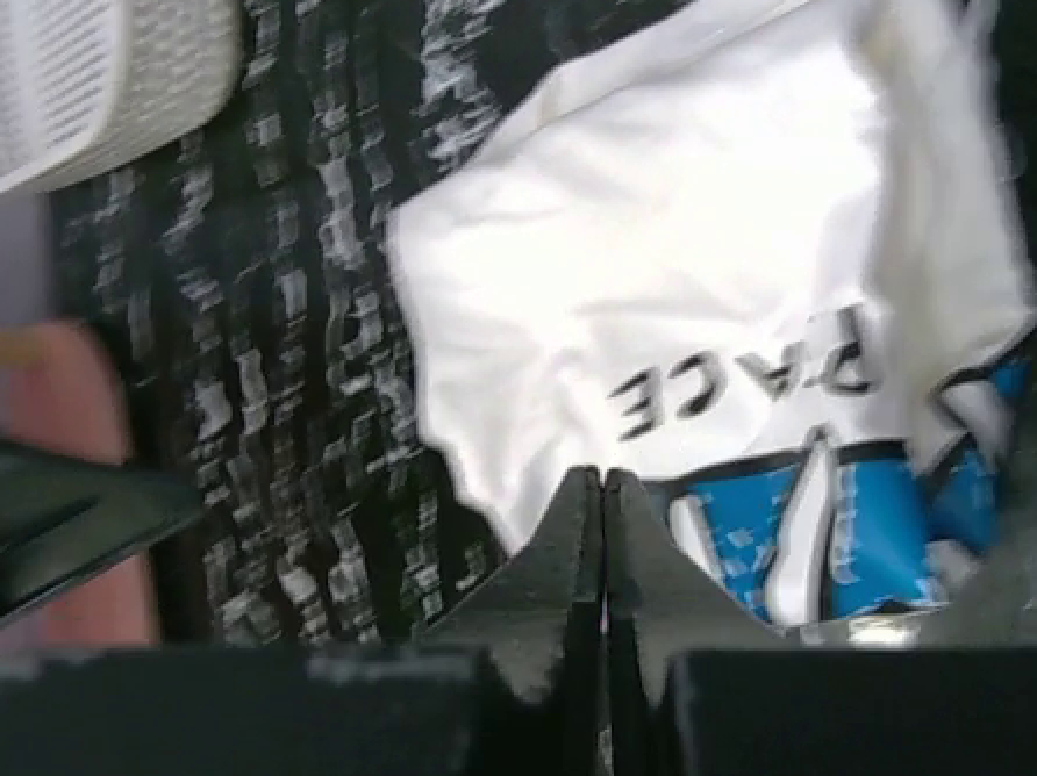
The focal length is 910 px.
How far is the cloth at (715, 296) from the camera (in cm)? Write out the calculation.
True size ≈ 24.6 cm
Edges: (418, 360), (1018, 232)
Size in pixels = √((1018 - 418)² + (360 - 232)²) = 614 px
Distance from the camera = focal length · true size / size in pixels = 910 · 24.6 / 614 = 36.5 cm
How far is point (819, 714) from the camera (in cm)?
3.3
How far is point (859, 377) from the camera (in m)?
0.276
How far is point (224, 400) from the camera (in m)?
0.622
